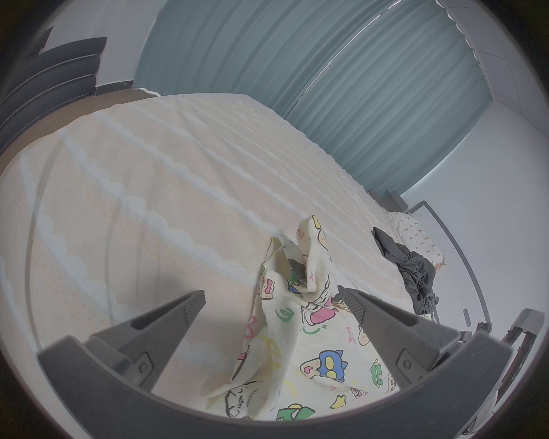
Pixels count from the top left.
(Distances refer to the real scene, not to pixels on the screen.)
From the spot at pixel (219, 239) to the spot at pixel (381, 99) it is 164.7cm.
Going straight from the spot at pixel (194, 106) to the spot at pixel (246, 318) covers 47.0cm.
The estimated depth of the spot at pixel (366, 229) from the camera is 49.3cm.
